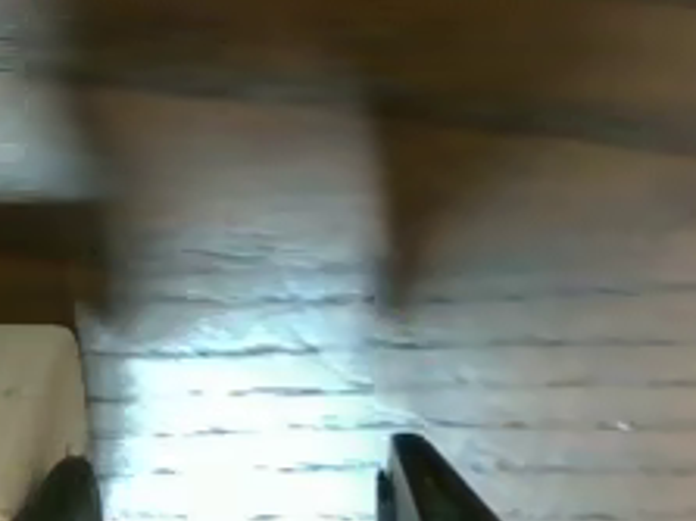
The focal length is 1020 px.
- sensor-to-pixel (20, 1) distance: 9.4 centimeters
- measured depth of pixel (35, 285): 10.7 centimeters
- pixel (385, 503) or pixel (644, 457) in front: pixel (385, 503)
- depth at pixel (257, 26): 9.7 centimeters
- camera range to pixel (382, 510): 10.1 centimeters
- sensor-to-pixel (644, 244) distance: 11.1 centimeters
